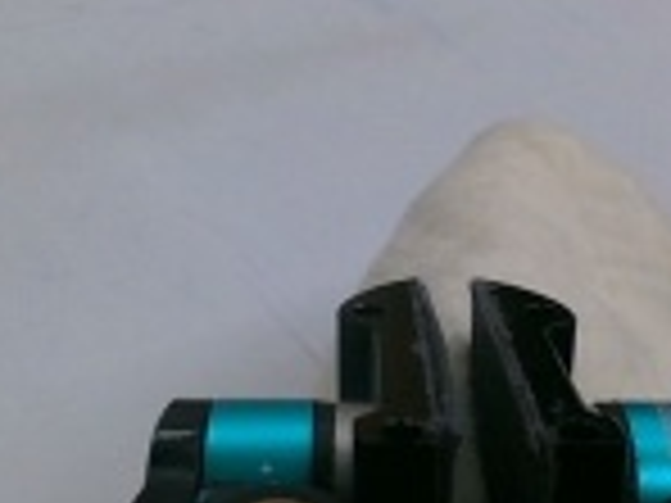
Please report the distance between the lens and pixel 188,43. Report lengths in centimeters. 30.7
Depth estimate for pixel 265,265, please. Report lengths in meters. 0.244
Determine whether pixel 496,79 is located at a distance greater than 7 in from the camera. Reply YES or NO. YES.
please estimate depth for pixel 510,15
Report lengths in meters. 0.379
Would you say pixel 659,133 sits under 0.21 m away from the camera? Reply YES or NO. NO.
